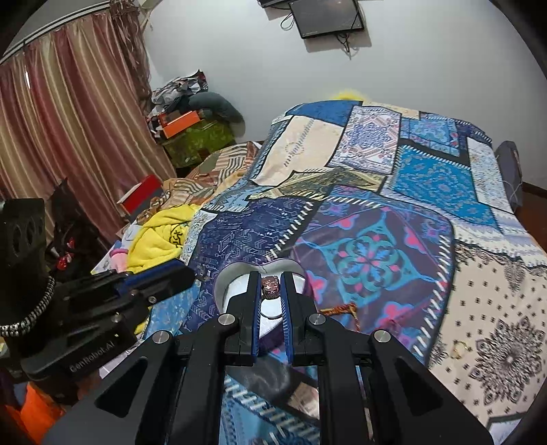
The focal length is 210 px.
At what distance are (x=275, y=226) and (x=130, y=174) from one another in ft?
5.77

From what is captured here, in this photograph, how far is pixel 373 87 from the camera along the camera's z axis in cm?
96.7

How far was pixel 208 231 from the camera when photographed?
15.22 inches

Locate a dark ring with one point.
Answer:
[270, 287]

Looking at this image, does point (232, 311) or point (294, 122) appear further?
point (294, 122)

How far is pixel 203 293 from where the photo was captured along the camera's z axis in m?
0.26

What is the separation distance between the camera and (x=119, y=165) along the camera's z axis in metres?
1.43

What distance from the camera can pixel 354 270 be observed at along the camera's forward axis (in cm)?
21.4

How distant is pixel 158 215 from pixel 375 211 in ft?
1.67

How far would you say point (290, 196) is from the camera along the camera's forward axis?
13.23 inches

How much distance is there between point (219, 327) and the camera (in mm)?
72

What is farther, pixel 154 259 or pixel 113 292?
pixel 154 259

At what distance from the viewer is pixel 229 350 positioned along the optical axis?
6.5cm

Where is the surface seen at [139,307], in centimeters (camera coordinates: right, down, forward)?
(-7.7, 4.9, 10.4)

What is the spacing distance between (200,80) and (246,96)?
1.422 feet

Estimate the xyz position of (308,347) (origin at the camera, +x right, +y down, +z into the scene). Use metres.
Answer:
(0.016, 0.045, 0.068)

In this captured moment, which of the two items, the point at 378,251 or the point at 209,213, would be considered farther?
the point at 209,213

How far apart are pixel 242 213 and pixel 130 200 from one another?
98.8cm
